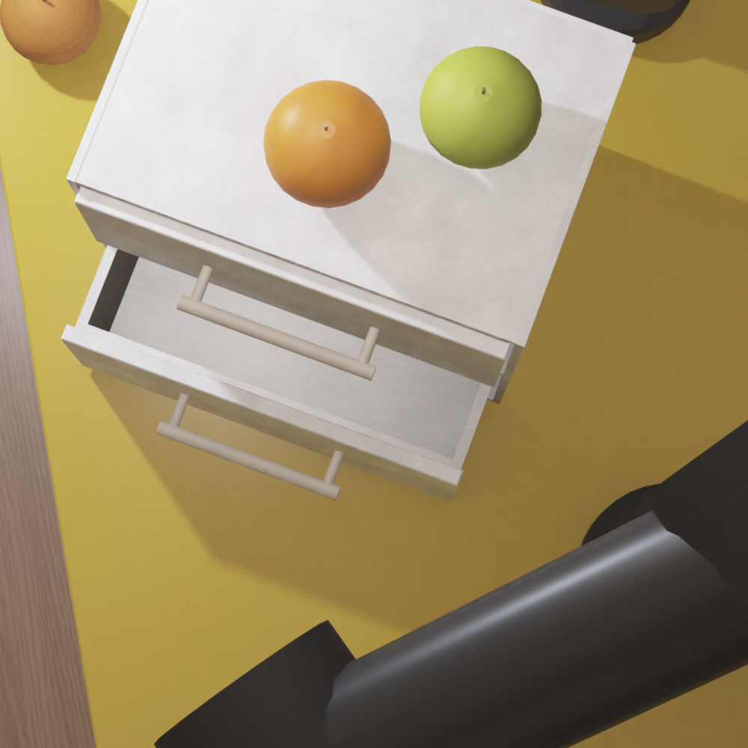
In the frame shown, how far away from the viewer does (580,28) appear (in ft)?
5.040

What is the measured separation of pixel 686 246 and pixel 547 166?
0.317 meters

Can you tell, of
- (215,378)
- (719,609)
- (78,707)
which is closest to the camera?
(719,609)

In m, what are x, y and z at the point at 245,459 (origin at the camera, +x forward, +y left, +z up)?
(1.702, 0.097, -0.064)

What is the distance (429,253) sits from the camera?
1513mm

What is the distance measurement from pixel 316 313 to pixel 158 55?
215 mm

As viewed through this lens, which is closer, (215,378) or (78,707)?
(215,378)

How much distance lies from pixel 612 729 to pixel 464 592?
6.10 inches

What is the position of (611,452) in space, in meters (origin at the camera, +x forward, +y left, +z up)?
(1.783, -0.187, -0.062)

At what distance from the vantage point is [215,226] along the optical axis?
1515 mm

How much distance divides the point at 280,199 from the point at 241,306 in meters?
0.282

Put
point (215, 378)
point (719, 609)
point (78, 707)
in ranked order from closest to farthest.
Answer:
point (719, 609) → point (215, 378) → point (78, 707)

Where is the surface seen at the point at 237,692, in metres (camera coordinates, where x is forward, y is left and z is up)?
(1.106, 0.067, -0.156)

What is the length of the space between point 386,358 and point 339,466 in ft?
0.391

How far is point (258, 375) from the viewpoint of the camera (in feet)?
5.845

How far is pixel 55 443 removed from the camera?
70.16 inches

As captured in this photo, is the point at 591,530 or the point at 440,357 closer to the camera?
the point at 440,357

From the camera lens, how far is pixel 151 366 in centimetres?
165.1

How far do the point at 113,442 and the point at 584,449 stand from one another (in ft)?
1.219

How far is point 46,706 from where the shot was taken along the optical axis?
239.1cm

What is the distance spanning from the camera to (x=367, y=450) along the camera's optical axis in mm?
1643

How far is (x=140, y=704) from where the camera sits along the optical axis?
5.751 feet

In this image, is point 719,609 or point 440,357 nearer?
point 719,609
